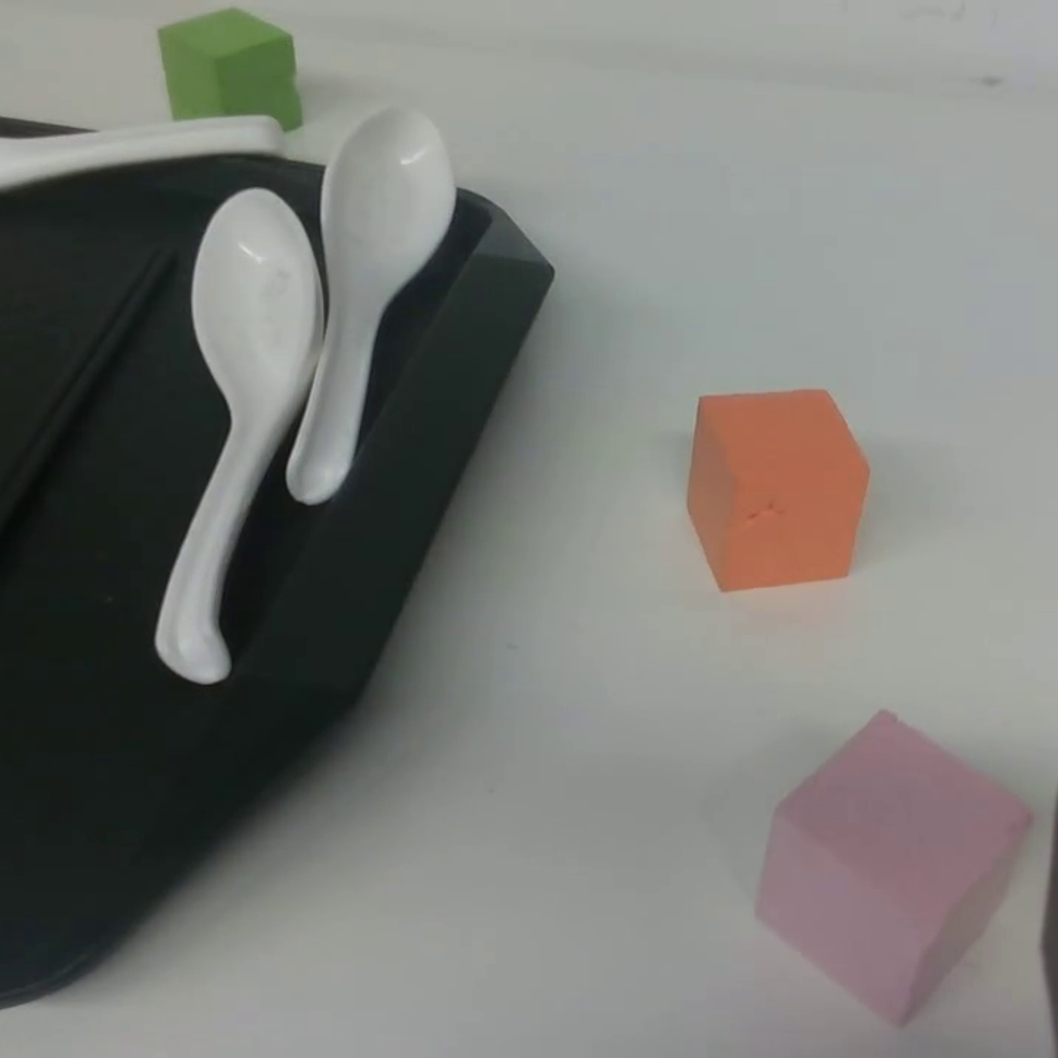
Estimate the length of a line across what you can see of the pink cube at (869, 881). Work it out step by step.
Physical size ≈ 4.5 cm
Opposite edges: (808, 958), (965, 762)
Size in the image = √((965 - 808)² + (958 - 762)²) = 251 px
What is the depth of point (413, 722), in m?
0.28
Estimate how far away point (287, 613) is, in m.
0.26
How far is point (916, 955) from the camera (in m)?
0.21
